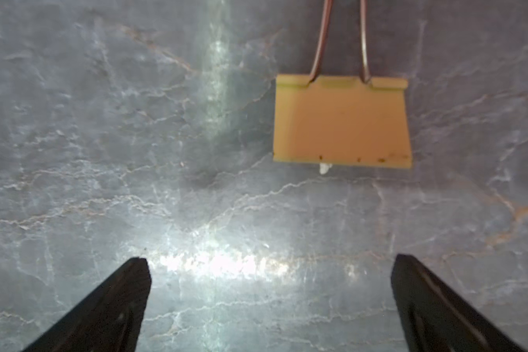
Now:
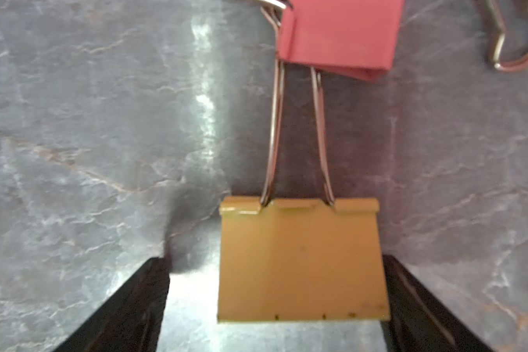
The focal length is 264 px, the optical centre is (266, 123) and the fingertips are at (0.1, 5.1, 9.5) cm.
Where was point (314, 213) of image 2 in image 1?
[353, 87]
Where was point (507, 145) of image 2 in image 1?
[518, 53]
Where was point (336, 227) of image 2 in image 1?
[370, 99]
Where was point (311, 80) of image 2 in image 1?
out of view
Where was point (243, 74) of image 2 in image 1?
out of view
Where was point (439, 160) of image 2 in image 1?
[459, 63]
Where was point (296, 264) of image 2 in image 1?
[338, 123]
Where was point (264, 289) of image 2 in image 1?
[310, 138]
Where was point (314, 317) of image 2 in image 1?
[351, 160]
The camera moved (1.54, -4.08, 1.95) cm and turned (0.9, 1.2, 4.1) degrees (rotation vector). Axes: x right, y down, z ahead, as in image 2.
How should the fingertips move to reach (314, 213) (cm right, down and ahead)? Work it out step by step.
In image 1: (353, 87)
Lens distortion: small
With the camera's turn undone = (353, 87) rotated by (-0.9, -1.2, -4.1) degrees = (344, 86)
Disparity in y = 86 - 213 = -127 px
Pixels from centre = 86 - 123 = -37 px
Depth = (focal length * move down - pixels from centre * move ahead) / disparity = (264 * (-4.08) - (-37) * 1.95) / (-127) = (-1077.12 - (-72.15)) / (-127) = -1004.97 / (-127) = 7.9 cm
Right of the camera ≈ 1.4 cm
Down from the camera ≈ 2.5 cm
From the fingertips = (right, down, depth) - fingertips = (1.4, 2.5, 7.9) - (0.1, 5.1, 9.5) = (1.3, -2.6, -1.6) cm
Is that point where the fingertips would close? no
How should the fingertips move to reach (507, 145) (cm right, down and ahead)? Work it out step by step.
In image 1: (518, 53)
Lens distortion: small
With the camera's turn undone = (518, 53) rotated by (-0.9, -1.2, -4.1) degrees = (501, 42)
Disparity in y = 42 - 145 = -103 px
Pixels from centre = 42 - 123 = -81 px
Depth = (focal length * move down - pixels from centre * move ahead) / disparity = (264 * (-4.08) - (-81) * 1.95) / (-103) = (-1077.12 - (-157.95)) / (-103) = -919.17 / (-103) = 8.9 cm
Right of the camera = (x - centre x) * depth / focal length = (507 - 266) * 8.9 / 264 = 8.1 cm
Down from the camera = (y - centre y) * depth / focal length = (145 - 123) * 8.9 / 264 = 0.7 cm
From the fingertips = (right, down, depth) - fingertips = (8.1, 0.7, 8.9) - (0.1, 5.1, 9.5) = (8.0, -4.4, -0.6) cm
Is that point where the fingertips would close? no
